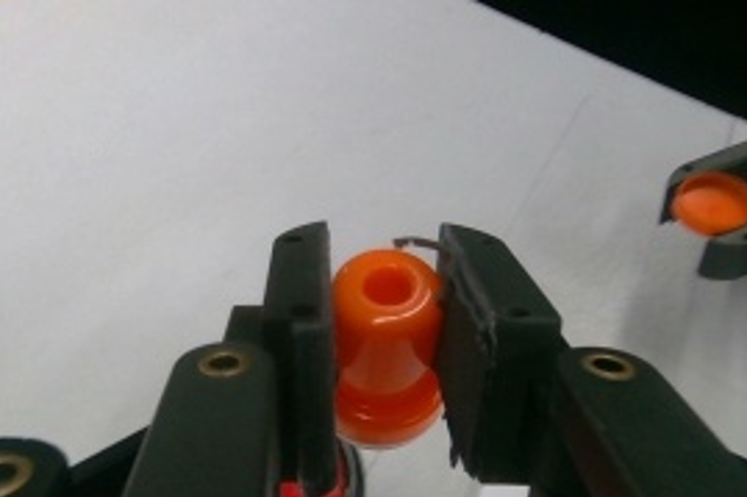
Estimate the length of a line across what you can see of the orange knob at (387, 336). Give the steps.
Real span ≈ 3.5 cm
Endpoints: (387, 251), (387, 445)
Span in pixels = 445 - 251 = 194 px
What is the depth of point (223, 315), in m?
0.228
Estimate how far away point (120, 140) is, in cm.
27.2
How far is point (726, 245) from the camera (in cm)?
21.1
